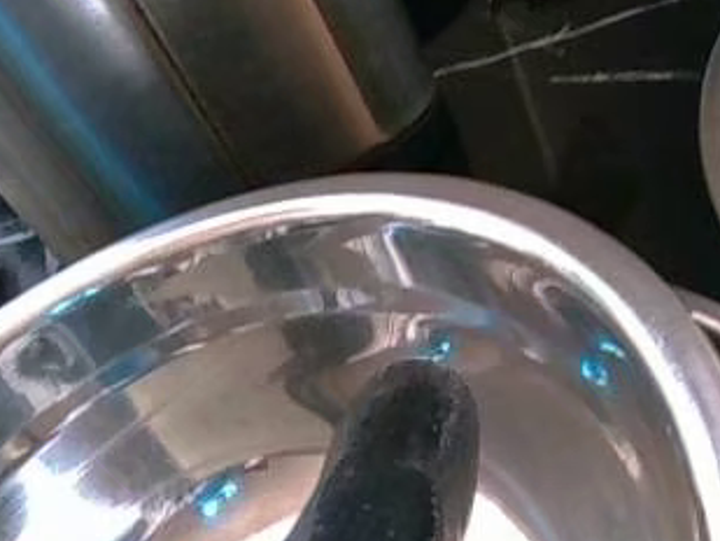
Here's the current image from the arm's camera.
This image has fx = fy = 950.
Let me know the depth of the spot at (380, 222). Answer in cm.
Approximately 13.7 centimetres.
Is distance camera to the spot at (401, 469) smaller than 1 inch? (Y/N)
N.
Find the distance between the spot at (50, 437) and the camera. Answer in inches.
Approximately 6.3 inches.
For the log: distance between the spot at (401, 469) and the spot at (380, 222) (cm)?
Approximately 6.6 centimetres.
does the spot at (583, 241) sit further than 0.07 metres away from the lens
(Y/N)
Y.
